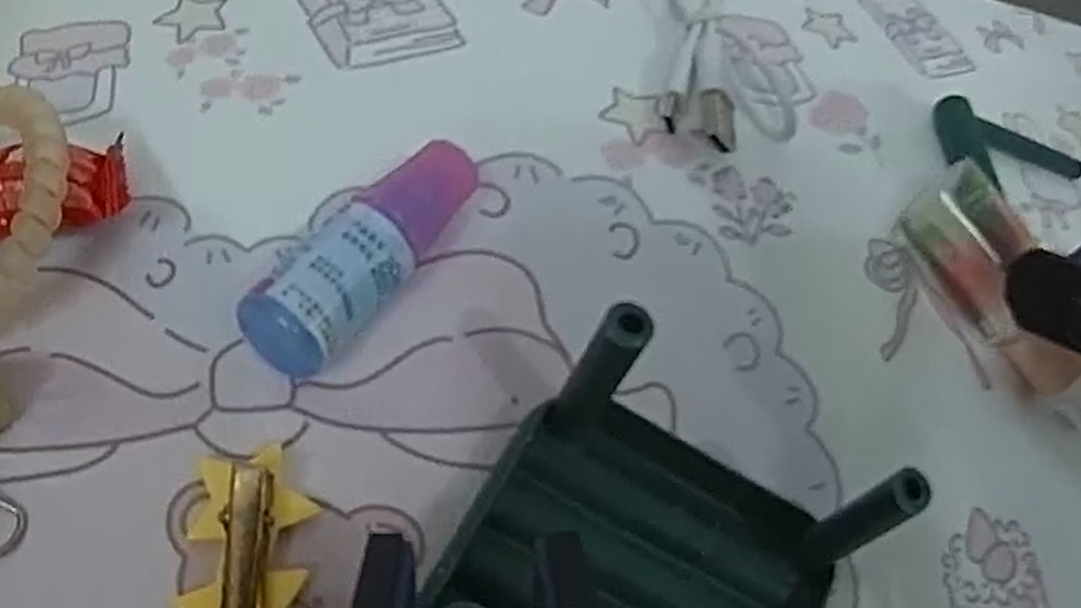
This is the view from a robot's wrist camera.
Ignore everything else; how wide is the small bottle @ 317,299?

The physical width of the small bottle @ 317,299 comes out to 1.8 cm.

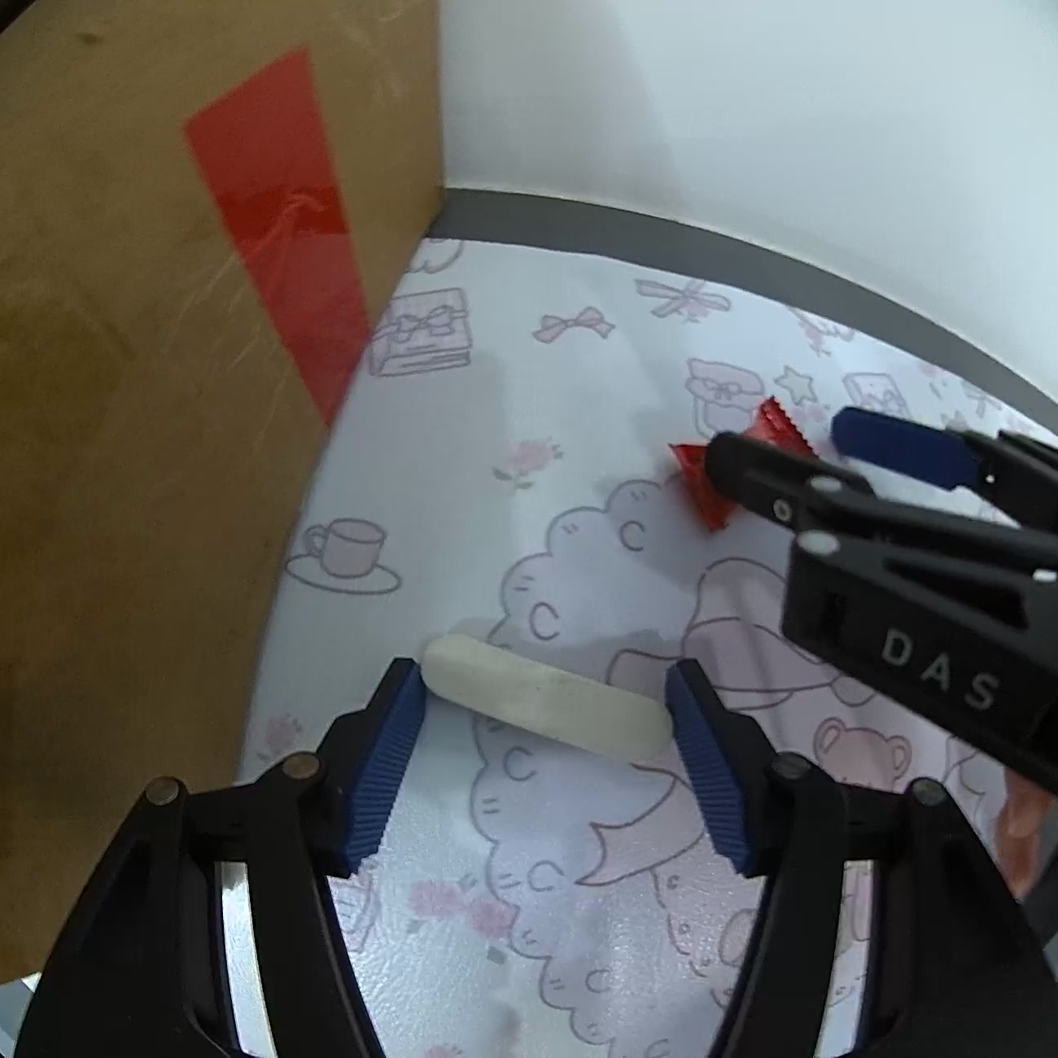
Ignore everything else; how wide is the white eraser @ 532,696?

The physical width of the white eraser @ 532,696 comes out to 1.6 cm.

